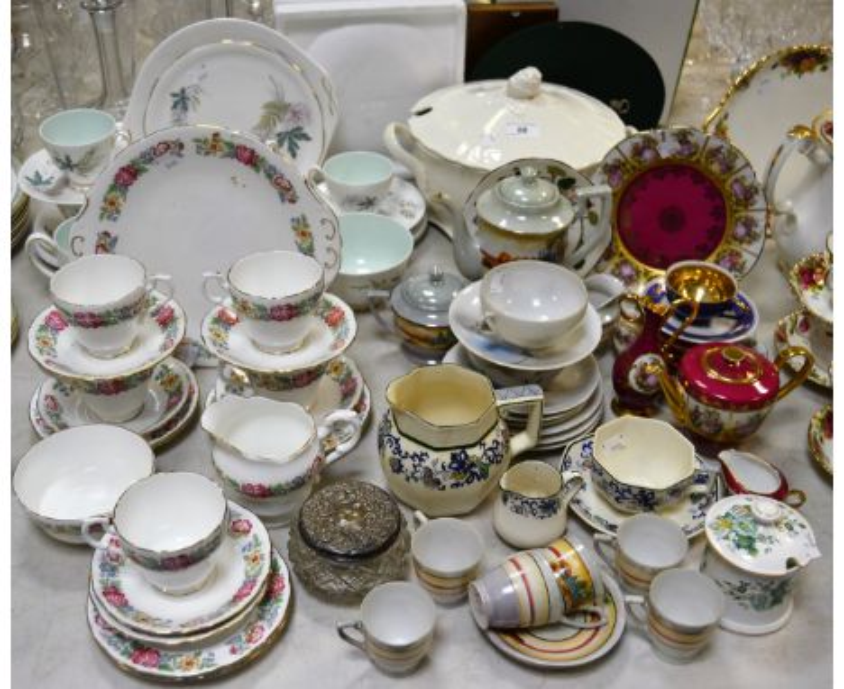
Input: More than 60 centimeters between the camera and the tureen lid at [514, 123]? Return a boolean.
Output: true
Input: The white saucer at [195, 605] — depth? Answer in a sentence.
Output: In this image, the depth of the white saucer at [195, 605] is roughly 111 centimeters.
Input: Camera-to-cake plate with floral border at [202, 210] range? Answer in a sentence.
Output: The distance from the camera to the cake plate with floral border at [202, 210] is 135 centimeters.
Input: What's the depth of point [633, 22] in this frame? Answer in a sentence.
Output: Point [633, 22] appears at a camera distance of 168 centimeters.
